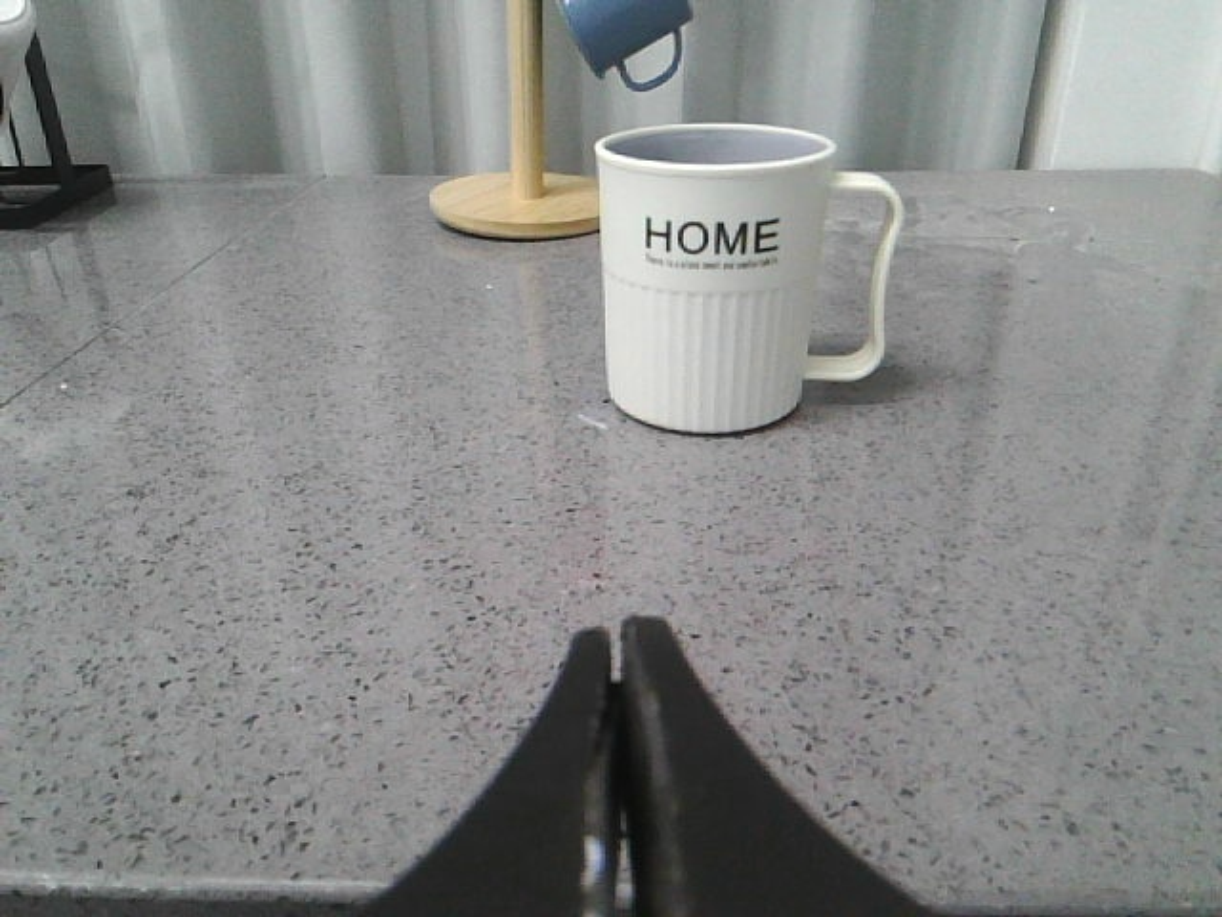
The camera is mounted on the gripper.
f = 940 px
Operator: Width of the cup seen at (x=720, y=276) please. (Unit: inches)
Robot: 4.1 inches
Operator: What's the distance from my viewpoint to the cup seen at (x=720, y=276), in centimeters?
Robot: 31.4 centimeters
